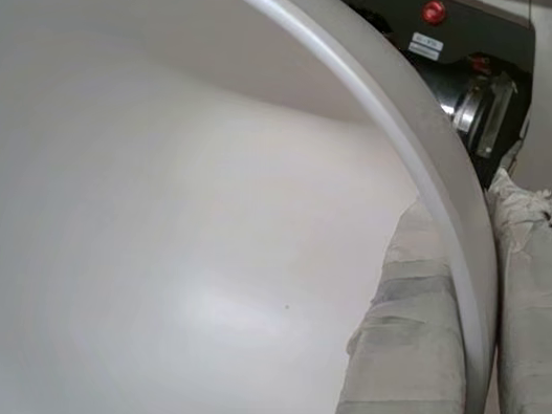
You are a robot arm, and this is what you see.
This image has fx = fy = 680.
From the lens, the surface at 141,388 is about 16.3 cm away.
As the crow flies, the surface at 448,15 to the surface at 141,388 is 77.7 cm.
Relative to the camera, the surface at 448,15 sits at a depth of 84.2 cm.
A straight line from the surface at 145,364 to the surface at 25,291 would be 3.0 cm long.
